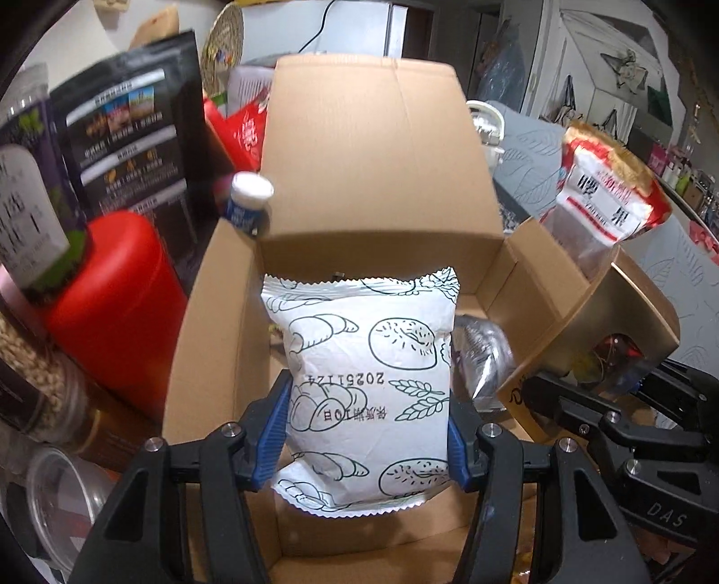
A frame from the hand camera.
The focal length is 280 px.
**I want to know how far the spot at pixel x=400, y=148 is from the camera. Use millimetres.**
231 mm.

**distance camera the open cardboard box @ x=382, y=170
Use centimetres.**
22.7 cm.

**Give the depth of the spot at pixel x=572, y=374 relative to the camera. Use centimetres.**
9.7 cm.

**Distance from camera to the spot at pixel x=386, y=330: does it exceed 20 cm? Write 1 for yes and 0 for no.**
0

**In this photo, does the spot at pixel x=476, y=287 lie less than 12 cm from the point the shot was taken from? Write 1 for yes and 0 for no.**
0

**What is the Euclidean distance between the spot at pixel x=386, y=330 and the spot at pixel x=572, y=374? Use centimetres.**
9.3 cm.

